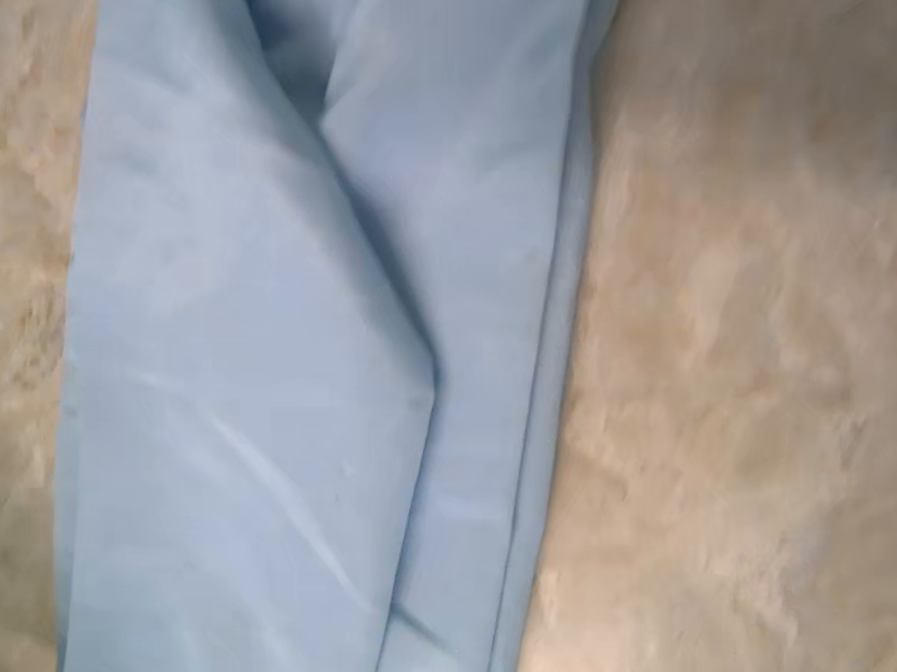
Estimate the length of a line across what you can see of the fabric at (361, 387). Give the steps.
Physical size ≈ 22.5 cm
Edge pixels: (65, 356), (558, 409)
Apparent size = √((558 − 65)² + (409 − 356)²) = 496 px
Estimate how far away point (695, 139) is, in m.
0.217
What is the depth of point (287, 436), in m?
0.249
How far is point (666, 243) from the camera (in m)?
0.222
